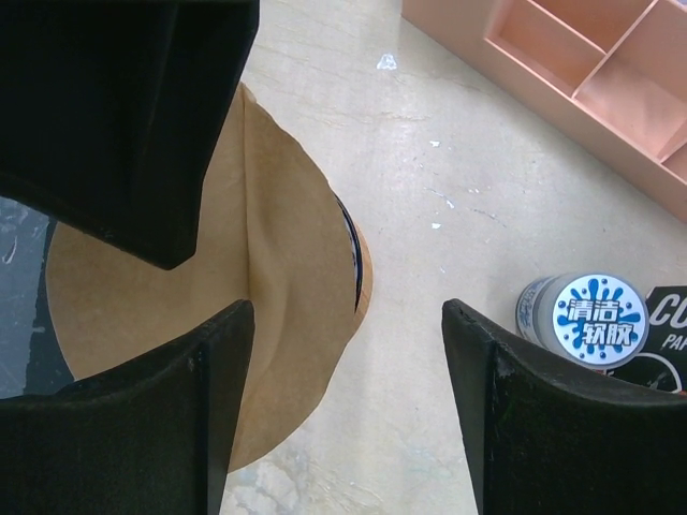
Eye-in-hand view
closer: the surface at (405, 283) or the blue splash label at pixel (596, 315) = blue splash label at pixel (596, 315)
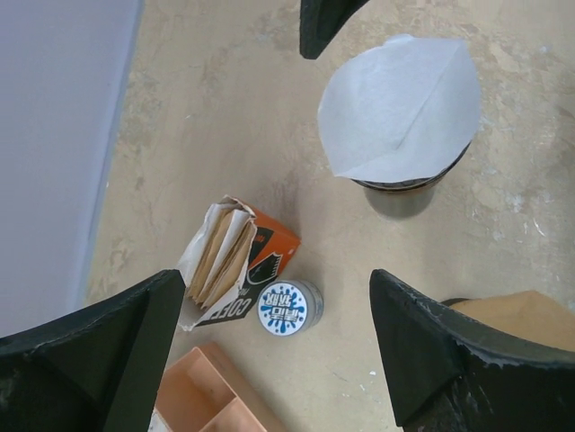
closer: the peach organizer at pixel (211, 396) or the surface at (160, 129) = peach organizer at pixel (211, 396)
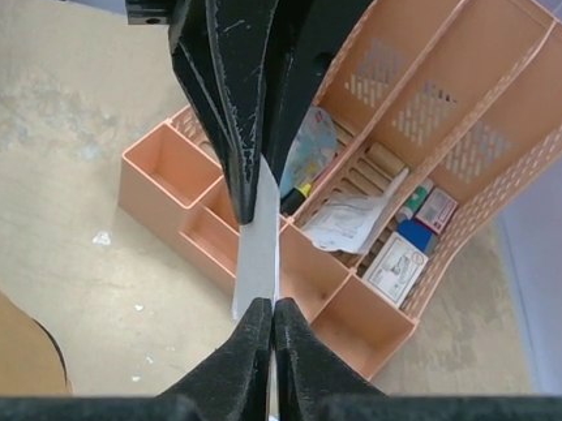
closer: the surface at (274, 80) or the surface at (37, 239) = surface at (274, 80)
